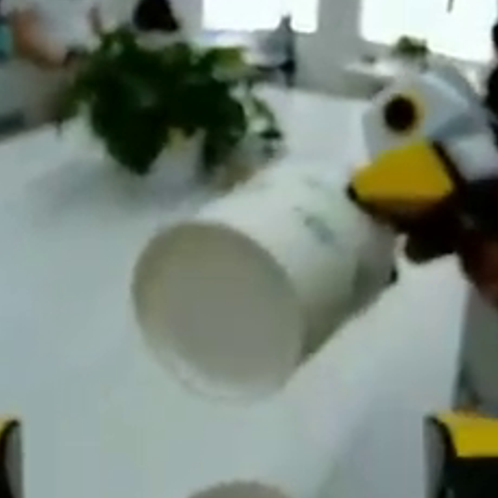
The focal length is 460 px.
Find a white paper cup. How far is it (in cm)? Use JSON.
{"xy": [239, 291], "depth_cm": 12.2}
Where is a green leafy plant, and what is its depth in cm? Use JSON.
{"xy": [143, 96], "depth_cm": 71.9}
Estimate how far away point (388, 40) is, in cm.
460.6
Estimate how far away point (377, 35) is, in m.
4.65
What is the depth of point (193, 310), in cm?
13.0
